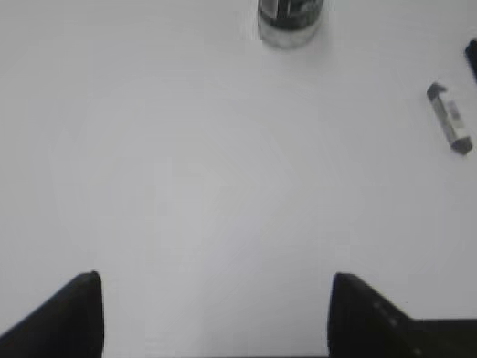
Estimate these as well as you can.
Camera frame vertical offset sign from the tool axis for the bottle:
Up.
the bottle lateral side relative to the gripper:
Right.
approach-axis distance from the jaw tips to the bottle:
311 mm.
